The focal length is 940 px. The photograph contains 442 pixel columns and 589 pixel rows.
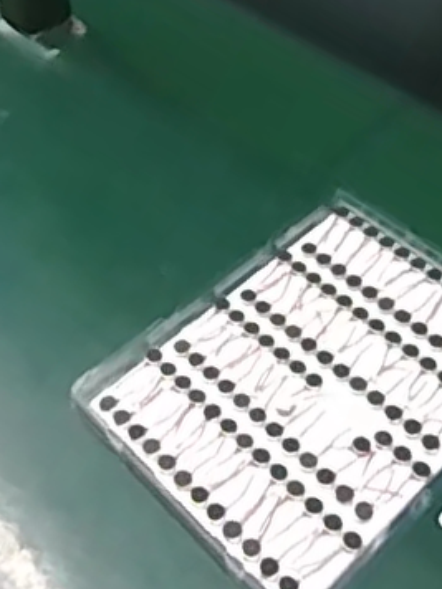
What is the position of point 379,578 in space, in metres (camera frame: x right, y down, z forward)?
(0.072, 0.126, 0.448)

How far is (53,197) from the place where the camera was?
1.974ft

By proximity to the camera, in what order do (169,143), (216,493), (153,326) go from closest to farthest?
(216,493), (153,326), (169,143)

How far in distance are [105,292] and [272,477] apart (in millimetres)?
147

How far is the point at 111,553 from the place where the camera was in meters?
0.458

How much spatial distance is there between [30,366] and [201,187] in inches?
6.52

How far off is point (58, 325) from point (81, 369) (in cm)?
3.2

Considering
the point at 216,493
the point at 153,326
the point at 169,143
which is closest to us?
the point at 216,493

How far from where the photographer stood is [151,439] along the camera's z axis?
0.489 meters

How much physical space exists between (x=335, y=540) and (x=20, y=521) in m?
0.150

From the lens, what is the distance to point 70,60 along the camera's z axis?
70.2 cm

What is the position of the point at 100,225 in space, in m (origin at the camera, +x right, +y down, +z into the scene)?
(-0.075, -0.043, 0.583)

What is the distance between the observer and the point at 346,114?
670 mm

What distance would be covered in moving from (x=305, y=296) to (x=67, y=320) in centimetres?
13.5

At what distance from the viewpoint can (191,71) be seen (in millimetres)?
700

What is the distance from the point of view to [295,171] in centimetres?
63.4

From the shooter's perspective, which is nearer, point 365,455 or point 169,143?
point 365,455

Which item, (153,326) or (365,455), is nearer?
(365,455)

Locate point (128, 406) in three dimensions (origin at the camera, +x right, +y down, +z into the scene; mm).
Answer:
(-48, 57, 502)

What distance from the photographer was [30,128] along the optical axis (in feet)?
2.138

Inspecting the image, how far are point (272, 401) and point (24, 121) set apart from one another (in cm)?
28.8

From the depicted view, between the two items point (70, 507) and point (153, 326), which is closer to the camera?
point (70, 507)

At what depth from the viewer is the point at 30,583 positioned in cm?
45.3
